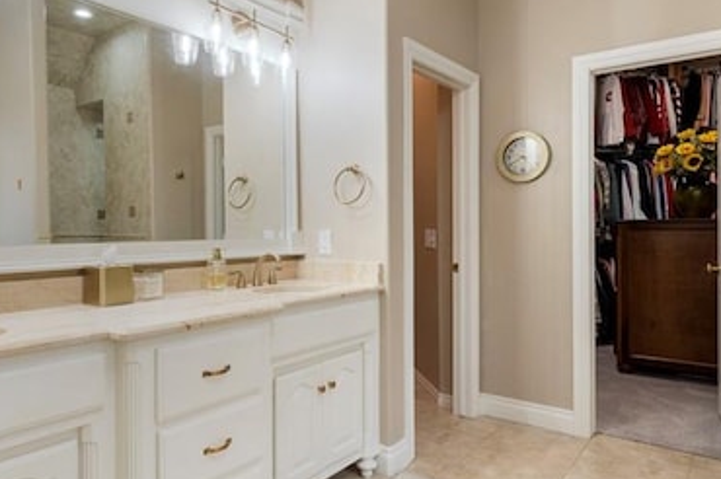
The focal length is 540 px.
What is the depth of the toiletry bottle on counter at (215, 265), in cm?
243.6
